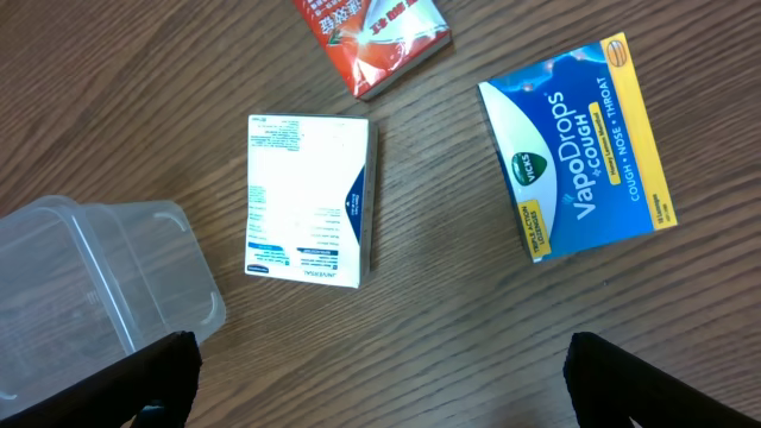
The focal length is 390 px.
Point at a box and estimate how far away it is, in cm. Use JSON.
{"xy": [577, 152], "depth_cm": 21.8}
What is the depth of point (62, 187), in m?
0.337
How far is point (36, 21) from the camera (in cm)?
32.0
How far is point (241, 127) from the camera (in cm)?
29.2
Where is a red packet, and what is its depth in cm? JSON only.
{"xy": [378, 35], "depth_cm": 23.2}
